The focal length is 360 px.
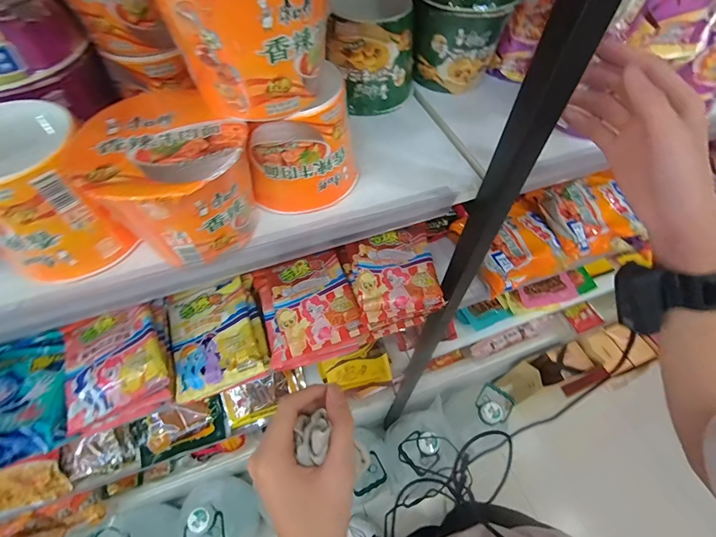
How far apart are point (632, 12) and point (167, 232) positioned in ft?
1.53

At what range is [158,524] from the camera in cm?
105.2

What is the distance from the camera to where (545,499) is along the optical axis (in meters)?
2.12

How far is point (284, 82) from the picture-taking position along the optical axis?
0.27 metres

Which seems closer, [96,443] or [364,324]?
[364,324]

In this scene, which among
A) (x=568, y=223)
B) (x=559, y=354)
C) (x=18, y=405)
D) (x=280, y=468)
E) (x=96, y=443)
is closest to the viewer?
(x=280, y=468)

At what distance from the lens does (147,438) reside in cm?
77.3

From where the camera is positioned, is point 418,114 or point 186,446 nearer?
point 418,114

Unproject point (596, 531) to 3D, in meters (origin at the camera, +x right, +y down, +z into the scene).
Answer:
(1.343, 1.481, 2.030)

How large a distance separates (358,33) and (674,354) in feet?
1.58

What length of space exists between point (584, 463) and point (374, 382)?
6.293 ft

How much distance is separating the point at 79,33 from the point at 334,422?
1.386 feet

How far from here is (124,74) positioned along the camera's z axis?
35.8cm

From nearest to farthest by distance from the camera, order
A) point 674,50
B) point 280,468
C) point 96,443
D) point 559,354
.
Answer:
point 280,468
point 674,50
point 96,443
point 559,354

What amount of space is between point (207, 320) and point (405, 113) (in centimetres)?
40.7

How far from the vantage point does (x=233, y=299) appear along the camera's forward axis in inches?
21.43

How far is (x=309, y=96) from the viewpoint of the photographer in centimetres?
30.0

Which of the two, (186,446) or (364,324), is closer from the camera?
(364,324)

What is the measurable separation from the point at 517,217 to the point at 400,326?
0.30 meters

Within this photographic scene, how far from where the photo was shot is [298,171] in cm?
34.0

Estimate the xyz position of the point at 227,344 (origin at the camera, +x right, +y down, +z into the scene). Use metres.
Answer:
(-0.186, 0.108, 0.512)

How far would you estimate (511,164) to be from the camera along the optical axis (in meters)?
0.35

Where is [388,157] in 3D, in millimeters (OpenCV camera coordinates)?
(37, -137, 443)
